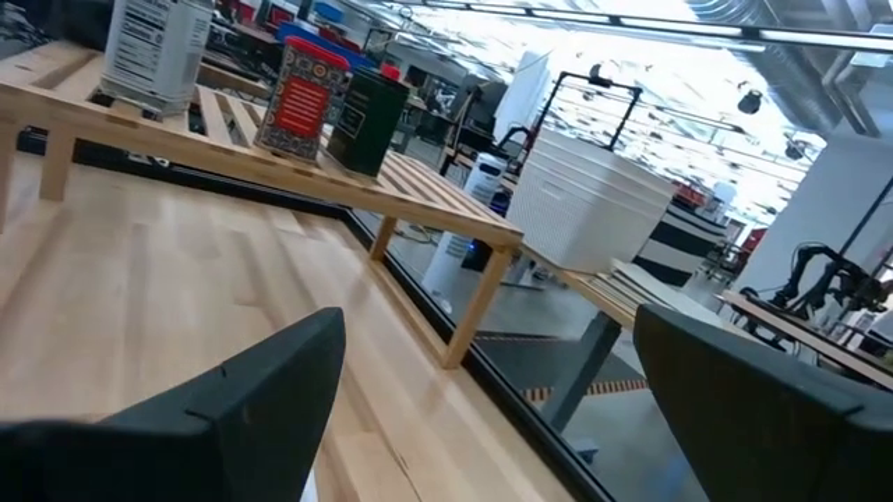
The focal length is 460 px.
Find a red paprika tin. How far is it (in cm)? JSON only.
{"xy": [314, 69], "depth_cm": 32.6}
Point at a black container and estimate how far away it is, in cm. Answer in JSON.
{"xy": [377, 95], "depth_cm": 36.4}
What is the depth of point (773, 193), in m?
3.650
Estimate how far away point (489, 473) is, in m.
0.360
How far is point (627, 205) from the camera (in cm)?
110.8
